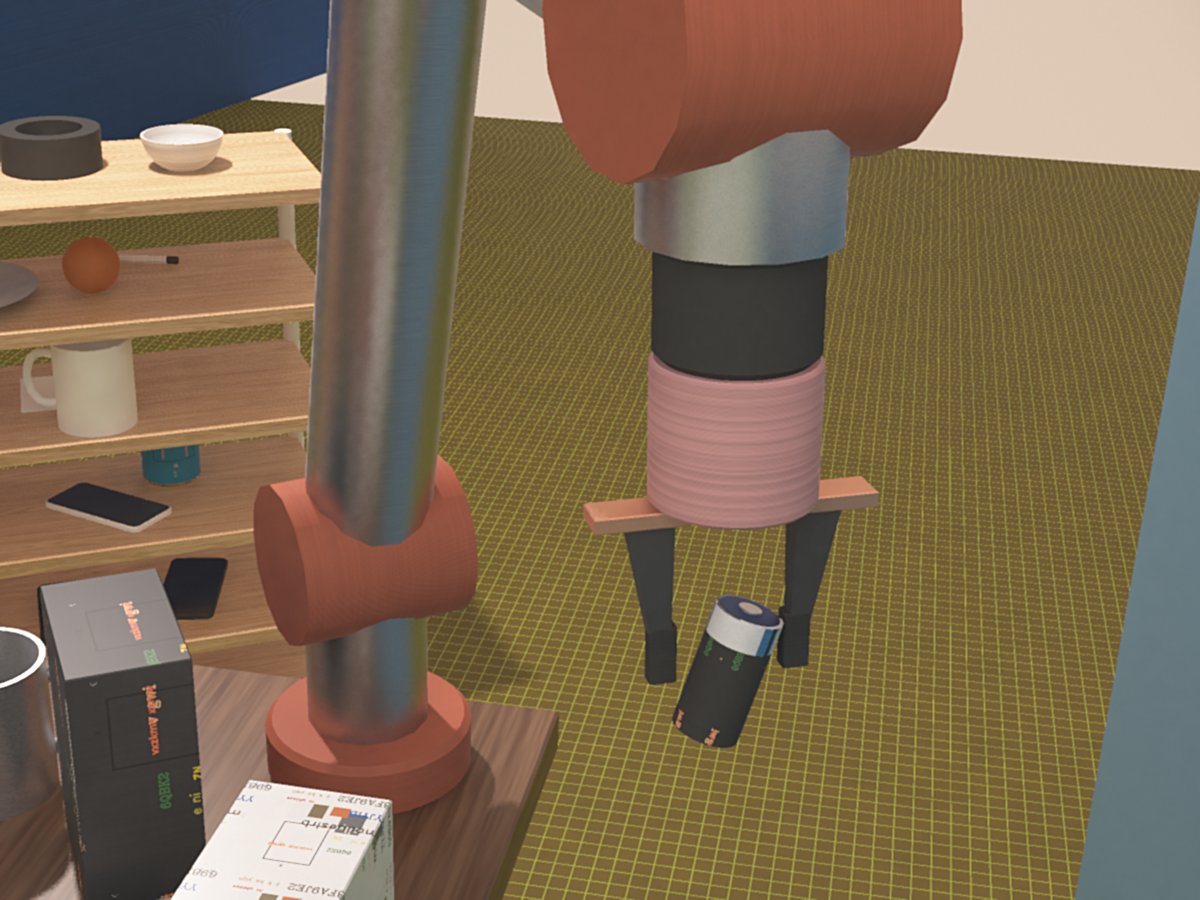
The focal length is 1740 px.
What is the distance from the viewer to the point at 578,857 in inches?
80.89

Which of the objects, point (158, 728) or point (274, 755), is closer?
point (158, 728)

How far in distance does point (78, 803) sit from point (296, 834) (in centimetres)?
19.6

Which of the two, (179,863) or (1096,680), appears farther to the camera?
(1096,680)

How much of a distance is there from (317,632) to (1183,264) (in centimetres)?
371.7

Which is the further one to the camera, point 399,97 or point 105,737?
point 105,737

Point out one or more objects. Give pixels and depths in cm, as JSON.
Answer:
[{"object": "box", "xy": [125, 734], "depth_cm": 85.1}]

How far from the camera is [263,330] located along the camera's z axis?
11.933ft

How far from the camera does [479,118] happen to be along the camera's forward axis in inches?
212.94

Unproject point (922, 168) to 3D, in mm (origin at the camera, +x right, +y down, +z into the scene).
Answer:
(933, -814, 5022)

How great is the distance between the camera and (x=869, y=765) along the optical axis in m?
2.248

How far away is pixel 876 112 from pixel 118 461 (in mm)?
1917

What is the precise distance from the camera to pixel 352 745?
3.262ft

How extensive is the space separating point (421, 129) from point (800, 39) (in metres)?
0.319

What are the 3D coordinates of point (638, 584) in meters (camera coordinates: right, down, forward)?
(0.014, 0.048, 0.613)

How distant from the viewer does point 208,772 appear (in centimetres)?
102.6

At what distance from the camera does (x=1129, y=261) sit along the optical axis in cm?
426.7

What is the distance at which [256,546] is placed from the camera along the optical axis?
99.6 centimetres
